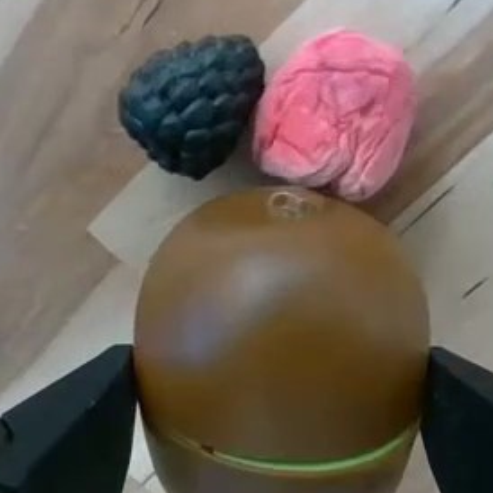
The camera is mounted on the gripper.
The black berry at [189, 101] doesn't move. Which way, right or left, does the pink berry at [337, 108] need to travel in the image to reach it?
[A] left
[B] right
[A] left
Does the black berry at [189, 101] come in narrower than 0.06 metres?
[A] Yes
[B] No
[A] Yes
